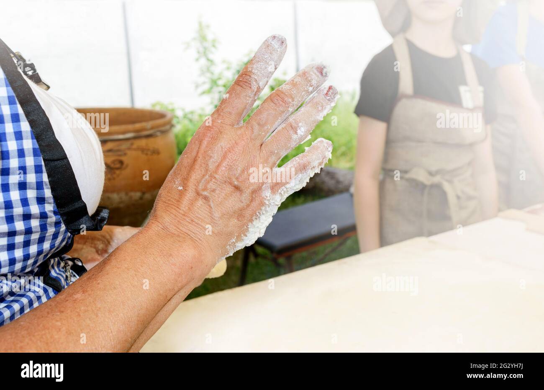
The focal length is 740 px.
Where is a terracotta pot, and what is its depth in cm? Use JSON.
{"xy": [134, 159], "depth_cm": 281.2}
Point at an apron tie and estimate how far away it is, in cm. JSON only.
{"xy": [444, 186], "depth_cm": 265.8}
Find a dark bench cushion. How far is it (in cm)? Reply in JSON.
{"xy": [309, 224], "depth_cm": 297.6}
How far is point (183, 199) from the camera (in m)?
1.53
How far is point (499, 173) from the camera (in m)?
2.87
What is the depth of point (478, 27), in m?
2.80
